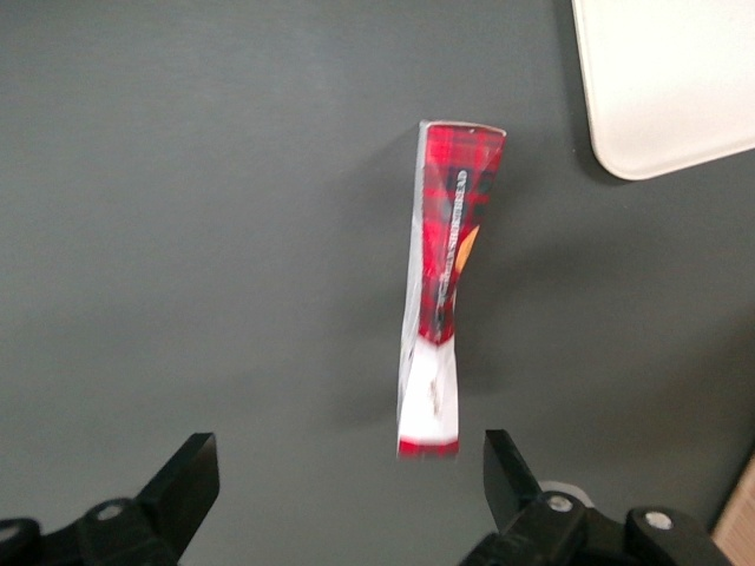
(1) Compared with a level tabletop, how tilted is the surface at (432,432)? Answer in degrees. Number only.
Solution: 3
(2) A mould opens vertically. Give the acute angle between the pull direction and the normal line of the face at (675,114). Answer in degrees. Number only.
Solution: 2
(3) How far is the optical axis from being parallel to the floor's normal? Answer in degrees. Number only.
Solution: 20
